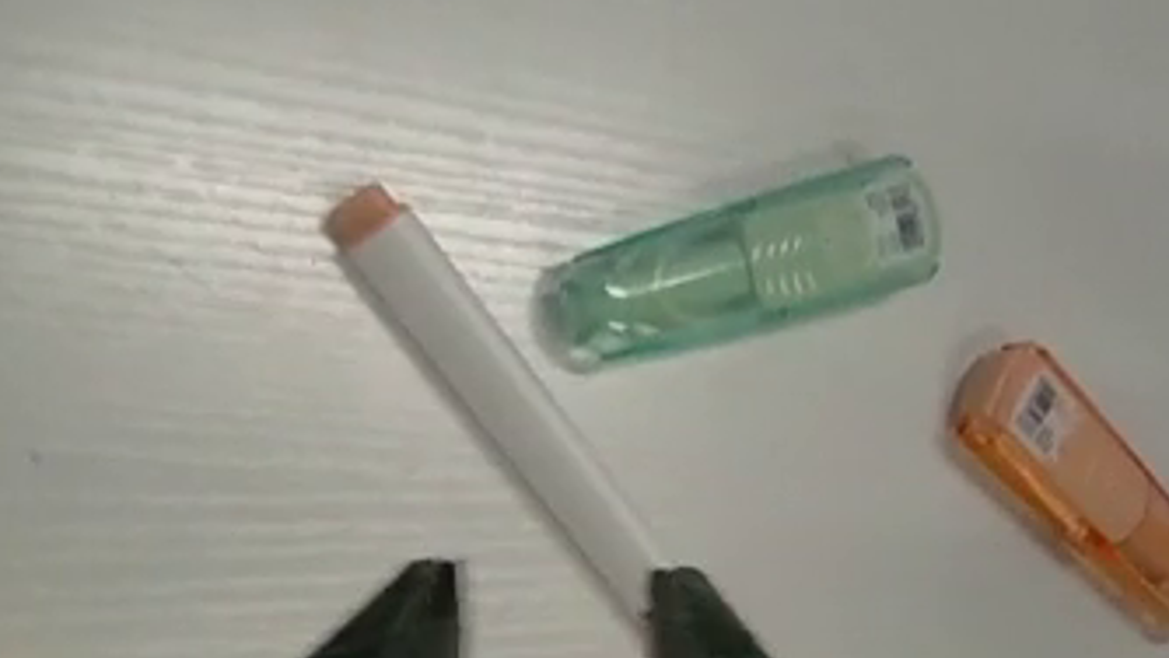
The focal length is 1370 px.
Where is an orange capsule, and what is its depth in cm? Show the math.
Pixel: (1027, 418)
Edges: (1050, 532), (1136, 454)
Span in pixels = √((1136 − 1050)² + (532 − 454)²) = 116 px
Real span ≈ 2.6 cm
Depth = focal length × real span / span in pixels = 1370 × 2.6 / 116 = 30.7 cm
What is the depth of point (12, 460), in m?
0.205
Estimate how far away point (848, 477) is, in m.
0.278
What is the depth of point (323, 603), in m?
0.226
